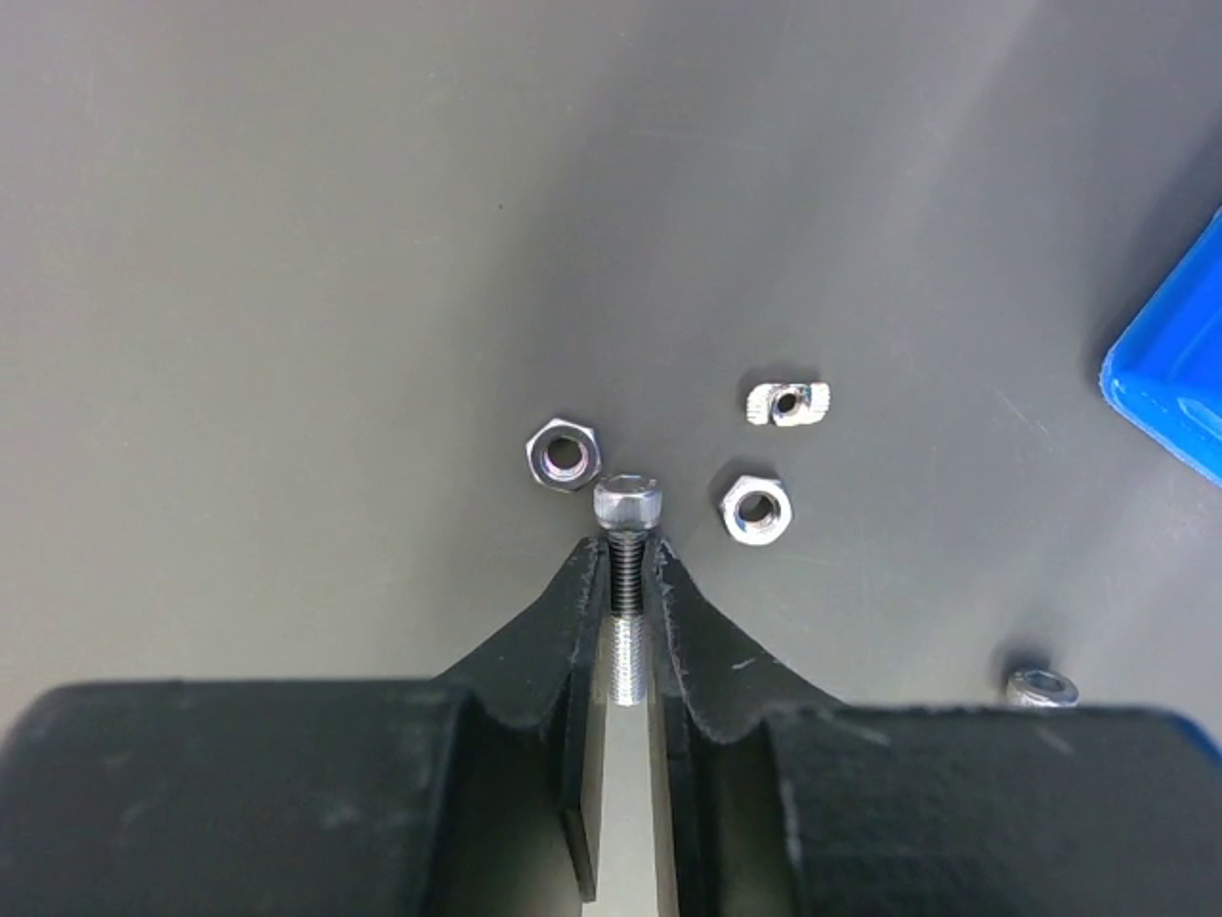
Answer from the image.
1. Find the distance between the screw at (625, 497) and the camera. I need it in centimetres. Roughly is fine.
About 14 centimetres.
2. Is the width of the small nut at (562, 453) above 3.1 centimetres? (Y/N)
N.
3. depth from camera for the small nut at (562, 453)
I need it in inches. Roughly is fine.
About 6 inches.
